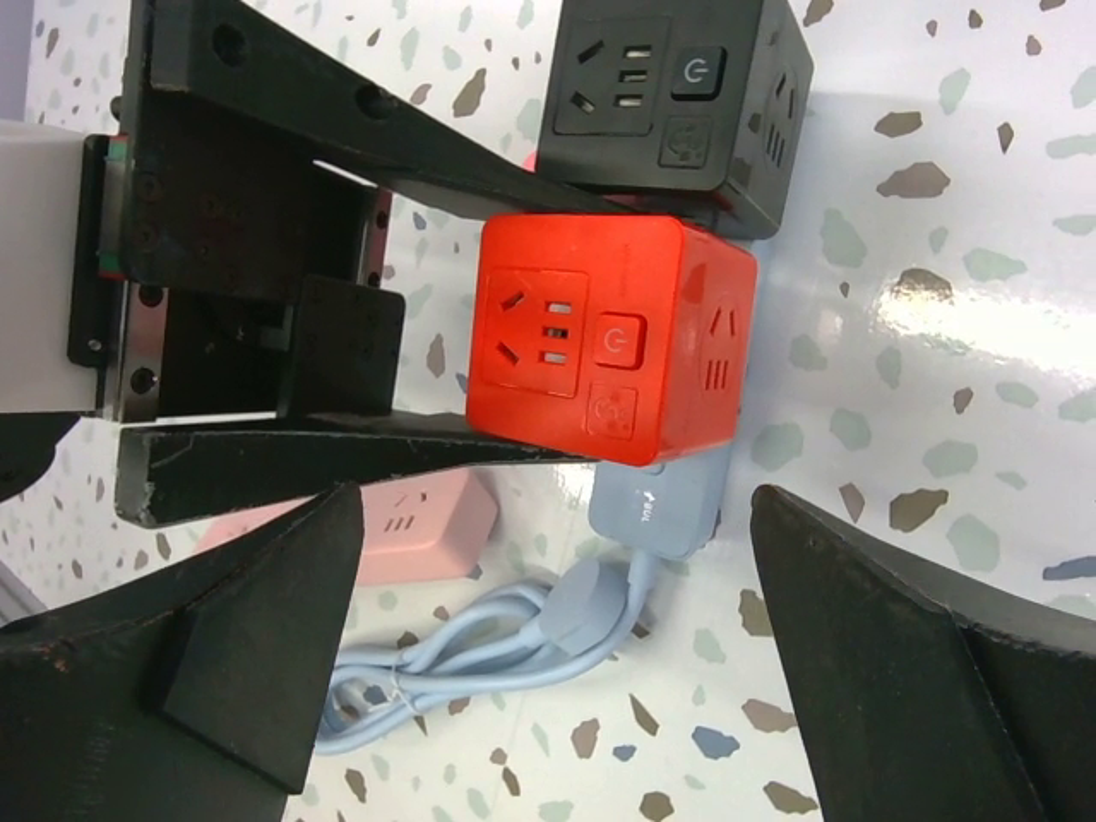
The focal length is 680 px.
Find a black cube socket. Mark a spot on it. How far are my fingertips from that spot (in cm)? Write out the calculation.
Where the fingertips would meet: pixel (555, 502), depth ≈ 14.9 cm
Black cube socket: pixel (675, 110), depth ≈ 17.3 cm
Ahead = object depth - fingertip depth = 17.3 - 14.9 = 2.4 cm
Right of the fingertips ≈ 3.1 cm
Down from the fingertips ≈ -9.8 cm
Straight-line distance = sqrt(ahead^2 + right^2 + down^2) = sqrt(2.4^2 + 3.1^2 + (-9.8)^2) = 10.6 cm
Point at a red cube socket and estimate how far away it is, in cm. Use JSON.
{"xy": [610, 334], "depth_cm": 16.0}
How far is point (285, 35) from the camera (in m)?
0.14
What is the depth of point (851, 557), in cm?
9.9
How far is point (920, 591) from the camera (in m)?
0.09
